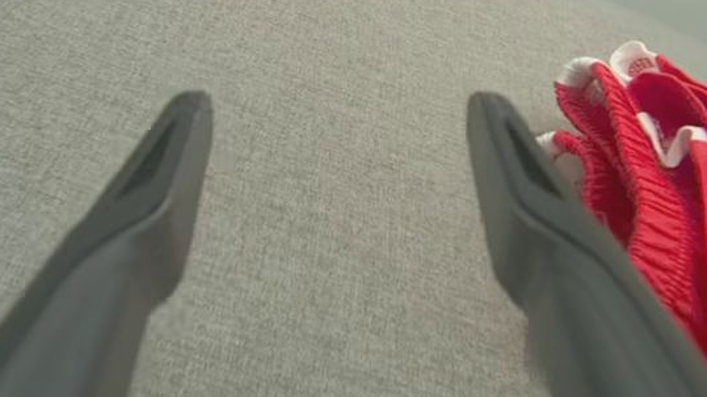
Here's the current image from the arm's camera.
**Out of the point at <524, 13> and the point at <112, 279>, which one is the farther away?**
The point at <524, 13>

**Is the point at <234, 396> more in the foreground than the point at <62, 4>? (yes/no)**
Yes

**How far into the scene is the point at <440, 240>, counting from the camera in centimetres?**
22.2 centimeters

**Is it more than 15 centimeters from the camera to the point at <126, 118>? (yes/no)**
Yes

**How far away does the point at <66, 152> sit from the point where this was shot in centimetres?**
18.7 centimeters

